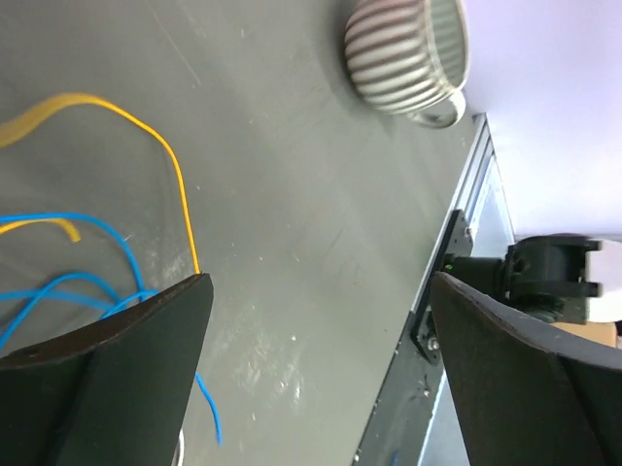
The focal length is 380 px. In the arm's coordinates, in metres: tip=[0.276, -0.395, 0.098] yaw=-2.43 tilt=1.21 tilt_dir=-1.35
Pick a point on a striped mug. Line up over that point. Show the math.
Striped mug: pixel (406, 46)
Where the gripper would land: (198, 279)
Error right in the image ≈ 0.116 m
Error up in the image ≈ 0.160 m
Image right, in the arm's axes = (cos(yaw), sin(yaw)) = (cos(-2.43), sin(-2.43)) = (-0.757, -0.653)
Image up, in the arm's axes = (-sin(yaw), cos(yaw)) = (0.653, -0.757)
Move = error right × image right + error up × image up = 0.116 × (-0.757, -0.653) + 0.160 × (0.653, -0.757) = (0.017, -0.197) m
Target = tip + move = (0.276, -0.395) + (0.017, -0.197) = (0.293, -0.592) m
Length of the move = √(0.017² + (-0.197)²) = 0.198 m
Lined up already (within 0.02 m)? 0.198 ≥ 0.02, so no
